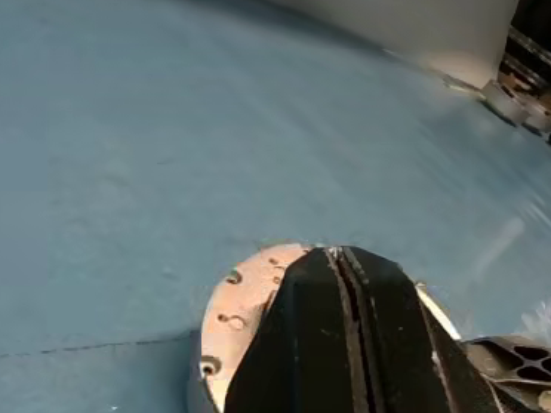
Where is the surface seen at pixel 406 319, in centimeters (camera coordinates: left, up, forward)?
(-1.7, -1.4, 7.4)

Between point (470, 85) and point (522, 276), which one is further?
point (470, 85)

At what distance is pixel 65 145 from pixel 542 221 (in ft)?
1.640

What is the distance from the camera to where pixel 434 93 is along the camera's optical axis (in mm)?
817

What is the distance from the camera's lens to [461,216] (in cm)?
47.9

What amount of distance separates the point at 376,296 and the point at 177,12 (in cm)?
47.2

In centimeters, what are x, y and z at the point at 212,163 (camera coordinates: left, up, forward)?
(3.5, 2.4, 33.5)

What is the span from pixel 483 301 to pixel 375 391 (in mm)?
339

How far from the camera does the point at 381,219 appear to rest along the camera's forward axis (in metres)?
0.394

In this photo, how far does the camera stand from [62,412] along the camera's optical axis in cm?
17.1

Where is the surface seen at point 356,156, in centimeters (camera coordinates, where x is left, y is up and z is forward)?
(-6.3, 3.9, 46.0)

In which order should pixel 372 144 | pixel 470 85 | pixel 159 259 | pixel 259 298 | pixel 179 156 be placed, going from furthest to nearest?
pixel 470 85
pixel 372 144
pixel 179 156
pixel 159 259
pixel 259 298

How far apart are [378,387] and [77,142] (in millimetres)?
248

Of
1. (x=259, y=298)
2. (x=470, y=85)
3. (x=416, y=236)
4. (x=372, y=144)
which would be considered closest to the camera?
(x=259, y=298)

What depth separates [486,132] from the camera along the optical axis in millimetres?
801

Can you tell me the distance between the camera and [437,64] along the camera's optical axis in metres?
0.938

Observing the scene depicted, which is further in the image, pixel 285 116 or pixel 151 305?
pixel 285 116

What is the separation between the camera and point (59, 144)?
27.5cm

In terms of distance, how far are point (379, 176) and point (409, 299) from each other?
0.381m

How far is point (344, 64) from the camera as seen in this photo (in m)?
0.672

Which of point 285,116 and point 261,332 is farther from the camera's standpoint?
point 285,116

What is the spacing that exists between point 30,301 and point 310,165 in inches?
9.39

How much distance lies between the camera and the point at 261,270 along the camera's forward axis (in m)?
0.204
